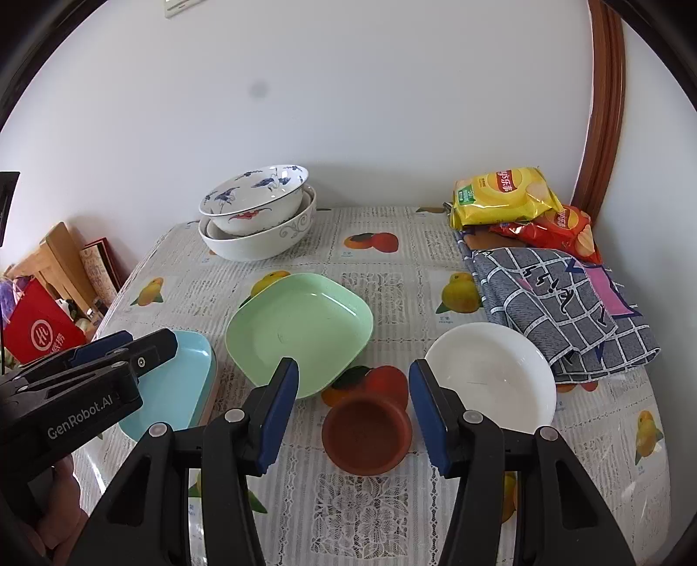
To move the folded checked cloth near 562,305 toward the middle of the image, do I slide it right or left?
1. right 2. left
Answer: 2.
For the folded checked cloth near 562,305 to come early in a sideways sweep across the picture, which side should the sweep start on, right or left?
1. right 2. left
Answer: 1.
